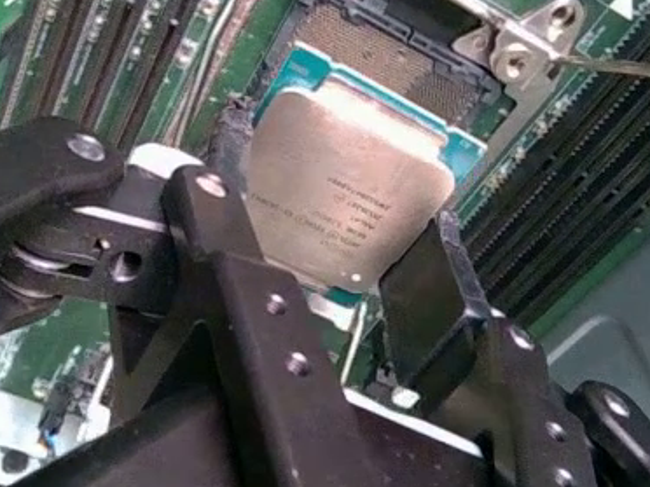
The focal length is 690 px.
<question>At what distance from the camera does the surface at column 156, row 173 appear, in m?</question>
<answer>That's 0.117 meters.</answer>
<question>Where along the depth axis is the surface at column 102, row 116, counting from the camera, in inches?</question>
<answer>Estimated at 6.4 inches.</answer>
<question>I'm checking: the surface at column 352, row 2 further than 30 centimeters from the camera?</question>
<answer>No</answer>
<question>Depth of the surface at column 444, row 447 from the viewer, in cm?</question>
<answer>Estimated at 9.1 centimeters.</answer>
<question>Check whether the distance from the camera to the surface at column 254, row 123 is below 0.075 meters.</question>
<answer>No</answer>
